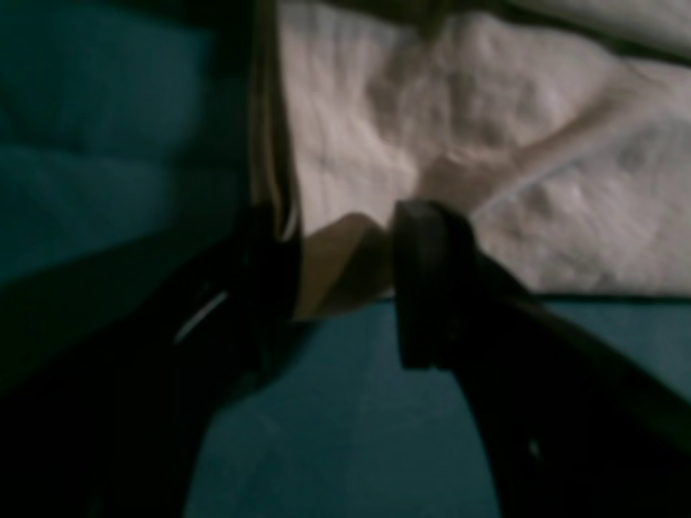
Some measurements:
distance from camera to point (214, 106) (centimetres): 11.2
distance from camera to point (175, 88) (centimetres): 11.0
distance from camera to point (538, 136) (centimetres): 12.9
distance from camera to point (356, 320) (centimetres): 12.3
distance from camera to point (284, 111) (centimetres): 11.0
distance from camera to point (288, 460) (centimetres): 11.8
